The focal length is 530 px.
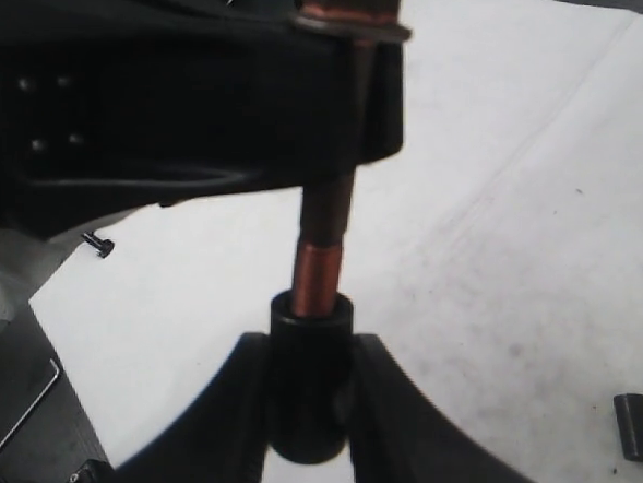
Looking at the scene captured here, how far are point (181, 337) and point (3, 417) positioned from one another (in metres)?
0.226

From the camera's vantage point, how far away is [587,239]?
385 millimetres

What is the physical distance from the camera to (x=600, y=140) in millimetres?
418

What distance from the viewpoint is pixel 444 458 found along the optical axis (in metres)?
0.073

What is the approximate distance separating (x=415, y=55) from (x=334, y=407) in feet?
1.707

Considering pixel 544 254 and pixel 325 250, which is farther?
pixel 544 254

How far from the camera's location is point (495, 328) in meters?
0.385

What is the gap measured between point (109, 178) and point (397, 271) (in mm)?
358

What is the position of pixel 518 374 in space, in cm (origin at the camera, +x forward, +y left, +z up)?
(36.2, -13.0, -8.7)

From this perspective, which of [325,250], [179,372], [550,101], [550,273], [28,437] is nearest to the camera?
[325,250]

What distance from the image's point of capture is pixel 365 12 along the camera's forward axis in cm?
8.0

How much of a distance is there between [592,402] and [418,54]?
38.1 centimetres

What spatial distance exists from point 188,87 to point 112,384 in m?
0.505

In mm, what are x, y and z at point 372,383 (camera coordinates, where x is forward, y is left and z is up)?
(95, -9, -25)

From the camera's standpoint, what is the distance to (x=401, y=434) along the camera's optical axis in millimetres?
79

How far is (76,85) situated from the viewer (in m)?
0.100

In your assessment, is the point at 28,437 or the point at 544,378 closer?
the point at 544,378

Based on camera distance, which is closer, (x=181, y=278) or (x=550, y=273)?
(x=550, y=273)

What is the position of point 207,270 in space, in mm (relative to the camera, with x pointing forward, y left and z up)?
(550, 116, -30)

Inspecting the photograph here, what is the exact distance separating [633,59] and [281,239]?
338mm

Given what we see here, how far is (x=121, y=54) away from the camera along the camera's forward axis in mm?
92

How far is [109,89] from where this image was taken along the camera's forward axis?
0.320 ft

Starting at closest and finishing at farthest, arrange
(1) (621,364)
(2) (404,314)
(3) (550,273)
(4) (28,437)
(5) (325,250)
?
(5) (325,250) → (1) (621,364) → (3) (550,273) → (2) (404,314) → (4) (28,437)
